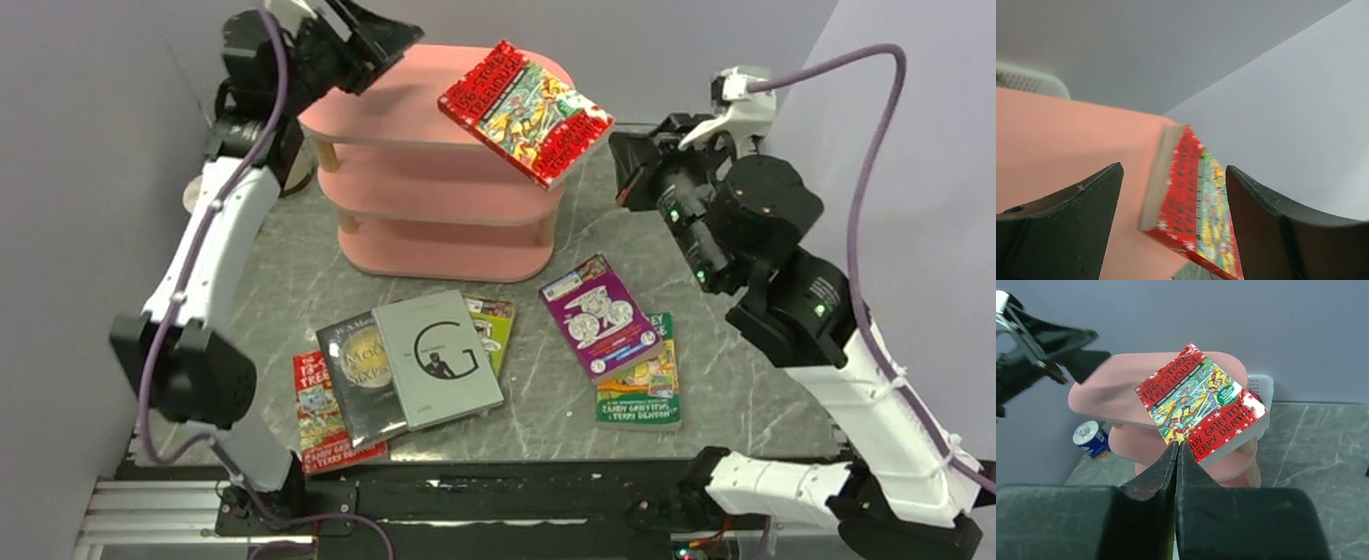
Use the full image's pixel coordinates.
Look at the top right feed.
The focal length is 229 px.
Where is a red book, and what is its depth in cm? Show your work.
Location: (1194, 204)
Endpoints: (1168, 129), (1193, 261)
Size in the image = sqrt((1193 - 1168)**2 + (261 - 129)**2) = 134 px
Physical size ~ 15.5 cm
Depth = focal length * physical size / size in the image = 229 * 15.5 / 134 = 26.5 cm
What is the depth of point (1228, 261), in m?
0.285
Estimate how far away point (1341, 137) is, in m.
0.683
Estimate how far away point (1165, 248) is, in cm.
22.7
